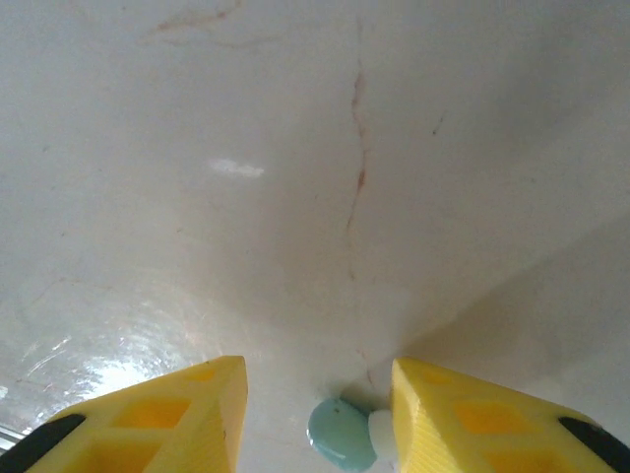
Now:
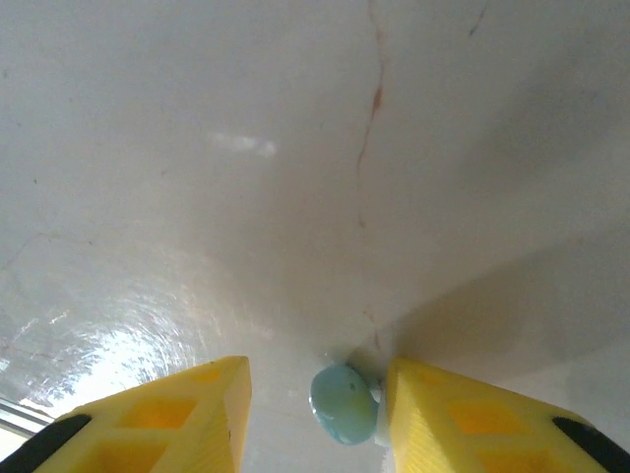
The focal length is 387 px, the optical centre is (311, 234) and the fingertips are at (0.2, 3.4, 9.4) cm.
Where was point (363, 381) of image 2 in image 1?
[358, 412]
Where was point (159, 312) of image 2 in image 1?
[169, 348]
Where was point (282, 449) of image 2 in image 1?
out of view
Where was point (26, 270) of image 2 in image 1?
[46, 310]
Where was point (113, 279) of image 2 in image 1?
[128, 318]
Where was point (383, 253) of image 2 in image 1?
[372, 298]
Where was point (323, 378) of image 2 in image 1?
[320, 411]
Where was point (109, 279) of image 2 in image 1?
[124, 318]
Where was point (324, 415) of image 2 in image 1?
[322, 445]
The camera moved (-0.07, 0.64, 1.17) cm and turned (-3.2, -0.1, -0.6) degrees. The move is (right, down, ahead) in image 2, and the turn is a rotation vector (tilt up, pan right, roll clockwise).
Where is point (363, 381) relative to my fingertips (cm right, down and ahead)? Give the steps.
Match in image 1: (358, 412)
Lens distortion: small
With the camera's turn undone = (358, 412) rotated by (3.2, 0.1, 0.6) degrees = (356, 387)
Shift in x = 356 - 363 = -7 px, too small to triangulate
Depth: about 9.7 cm
Right of the camera = (x - centre x) * depth / focal length = (363 - 311) * 9.7 / 387 = 1.3 cm
Down from the camera = (y - centre y) * depth / focal length = (381 - 234) * 9.7 / 387 = 3.7 cm
Offset = (right, down, depth) - fingertips = (1.3, 3.7, 9.7) - (0.2, 3.4, 9.4) = (1.1, 0.3, 0.3) cm
If I closed now, would that point be between the fingertips? yes
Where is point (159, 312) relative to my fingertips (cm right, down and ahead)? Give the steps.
Match in image 1: (169, 348)
Lens distortion: small
With the camera's turn undone = (169, 348) rotated by (3.2, 0.1, 0.6) degrees = (171, 323)
Shift in x = 171 - 159 = 12 px
Pixels from centre = 171 - 311 = -140 px
Depth = (focal length * move right - pixels from centre * move ahead) / shift = (387 * (-0.07) - (-140) * 1.17) / 12 = (-27.09 - (-163.8)) / 12 = 136.71 / 12 = 11.4 cm
Right of the camera = (x - centre x) * depth / focal length = (159 - 311) * 11.4 / 387 = -4.5 cm
Down from the camera = (y - centre y) * depth / focal length = (312 - 234) * 11.4 / 387 = 2.3 cm
Offset = (right, down, depth) - fingertips = (-4.5, 2.3, 11.4) - (0.2, 3.4, 9.4) = (-4.7, -1.1, 2.0) cm
If I closed now, would that point be between the fingertips? no
